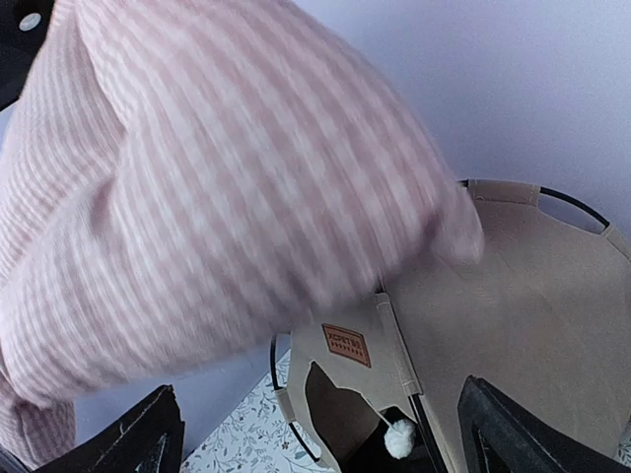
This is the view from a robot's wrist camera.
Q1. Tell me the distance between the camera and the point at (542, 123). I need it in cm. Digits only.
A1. 39.5

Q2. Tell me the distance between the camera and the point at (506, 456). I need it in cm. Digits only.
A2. 6.5

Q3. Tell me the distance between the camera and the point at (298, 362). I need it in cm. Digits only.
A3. 36.7

